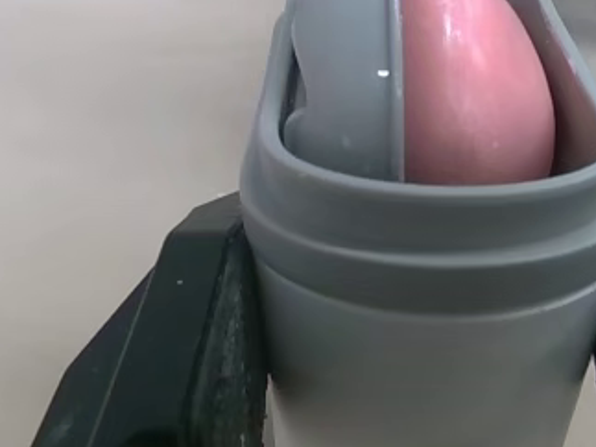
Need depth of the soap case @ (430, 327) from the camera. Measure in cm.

6.8

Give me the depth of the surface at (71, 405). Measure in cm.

6.6

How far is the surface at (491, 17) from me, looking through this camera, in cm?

8.0

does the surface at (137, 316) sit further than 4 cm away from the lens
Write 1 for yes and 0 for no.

1

